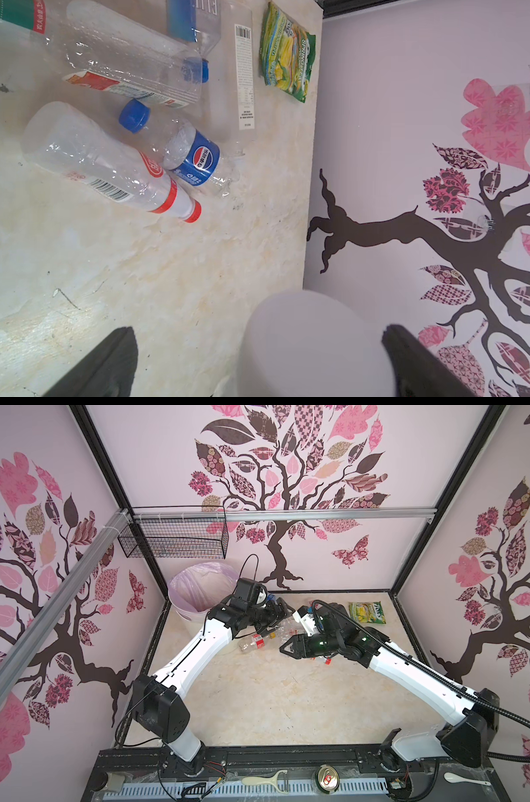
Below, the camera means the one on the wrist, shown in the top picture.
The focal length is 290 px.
If the gripper moves 100 mm in the direction it points, is it still short of the blue-labelled bottle seen at column 192, row 151, or not? Yes or no? Yes.
In this image, is the red-capped bottle seen at column 105, row 170 less than 290 mm from the tips of the fingers? Yes or no? Yes.
Estimate the left/right move needed to align the gripper with the blue-labelled bottle seen at column 192, row 151. Roughly is fine. Left 71 mm.
